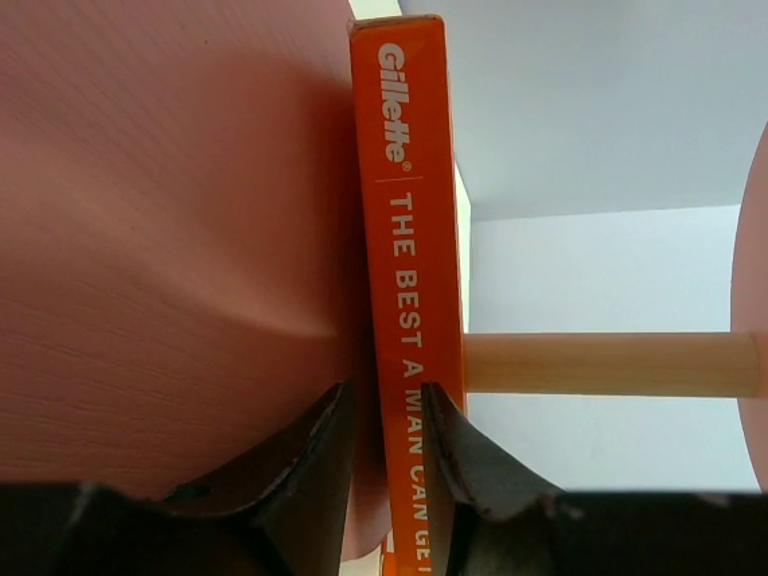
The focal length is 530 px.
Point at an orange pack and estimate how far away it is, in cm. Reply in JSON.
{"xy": [397, 53], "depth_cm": 13.4}
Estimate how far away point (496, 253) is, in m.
0.683
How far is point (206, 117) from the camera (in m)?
0.102
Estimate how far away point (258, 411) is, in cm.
12.1
